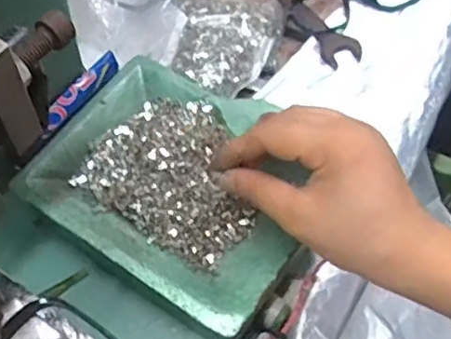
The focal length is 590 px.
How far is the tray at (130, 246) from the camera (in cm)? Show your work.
Endpoints: (85, 105), (294, 253)
True span ≈ 18.9 cm
Apparent span = √((294 - 85)² + (253 - 105)²) = 256 px
Depth = focal length · true span / apparent span = 590 · 18.9 / 256 = 43.6 cm
